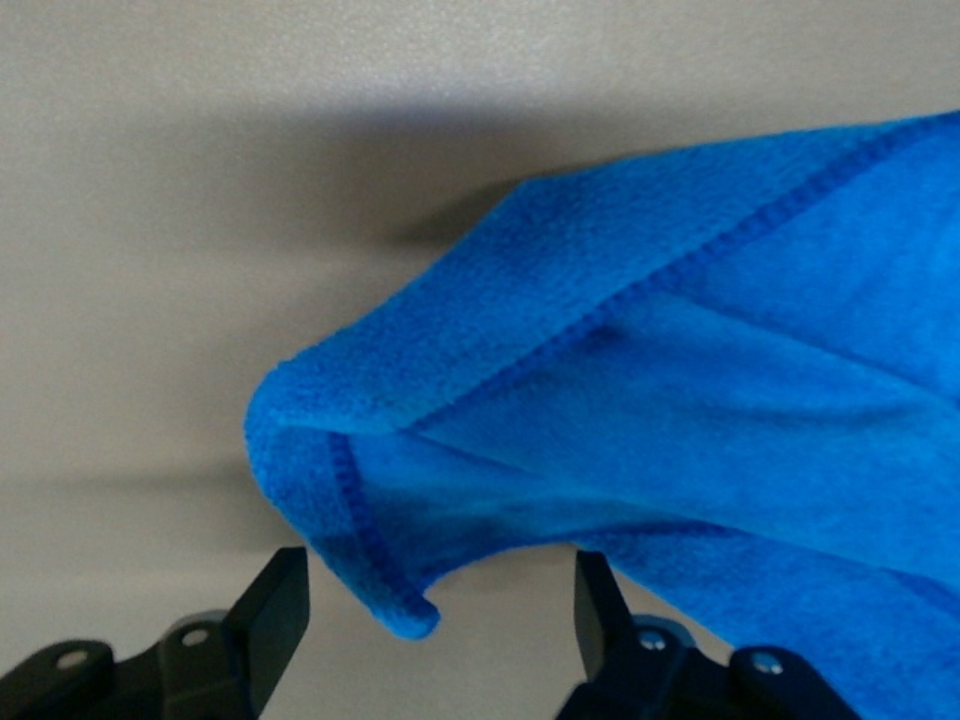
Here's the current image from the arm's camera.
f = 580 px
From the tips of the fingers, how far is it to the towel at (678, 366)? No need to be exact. 9 centimetres
